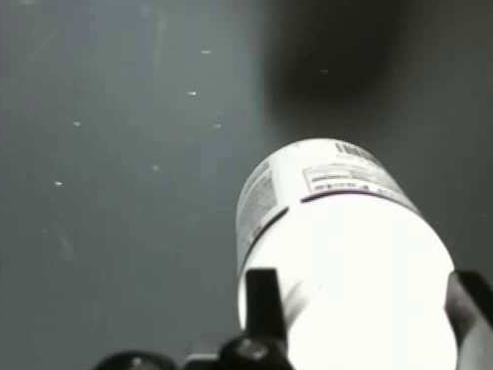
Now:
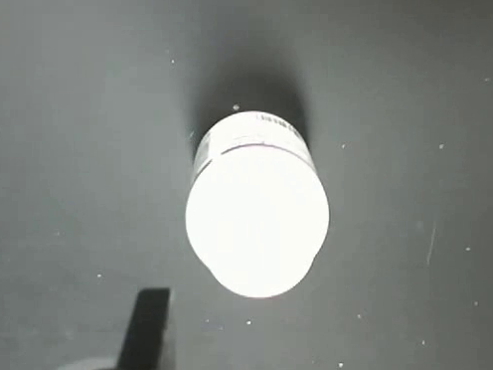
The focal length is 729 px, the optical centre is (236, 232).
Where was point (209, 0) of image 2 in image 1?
out of view
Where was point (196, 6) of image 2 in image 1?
out of view
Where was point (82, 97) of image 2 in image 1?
out of view
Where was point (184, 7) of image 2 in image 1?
out of view
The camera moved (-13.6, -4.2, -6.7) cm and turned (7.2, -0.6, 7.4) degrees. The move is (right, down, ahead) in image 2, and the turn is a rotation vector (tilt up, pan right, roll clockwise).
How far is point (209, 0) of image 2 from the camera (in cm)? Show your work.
Match in image 1: out of view, so can't triangulate
Estimated depth ≈ 32.8 cm
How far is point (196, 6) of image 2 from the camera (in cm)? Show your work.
Match in image 1: out of view, so can't triangulate
Estimated depth ≈ 32.9 cm
